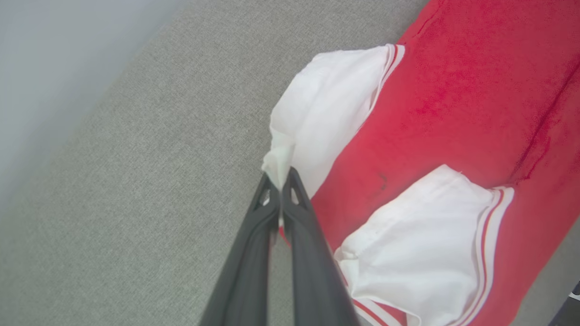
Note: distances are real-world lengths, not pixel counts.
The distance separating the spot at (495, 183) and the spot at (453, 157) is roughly 4.4 centimeters.
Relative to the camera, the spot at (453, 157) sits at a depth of 20.8 centimeters.
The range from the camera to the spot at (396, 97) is 21.9 centimeters.
